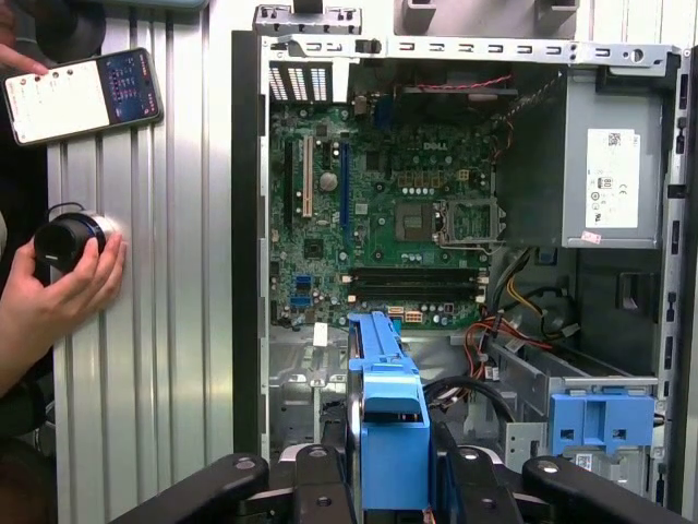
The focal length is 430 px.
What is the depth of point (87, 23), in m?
0.465
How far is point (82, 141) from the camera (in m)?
0.479
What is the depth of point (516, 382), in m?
0.405
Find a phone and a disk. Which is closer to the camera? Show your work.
Phone: at (82, 92), depth ≈ 46.5 cm
Disk: at (387, 438), depth ≈ 13.2 cm
Comparison: 13.2 < 46.5
Closer: disk
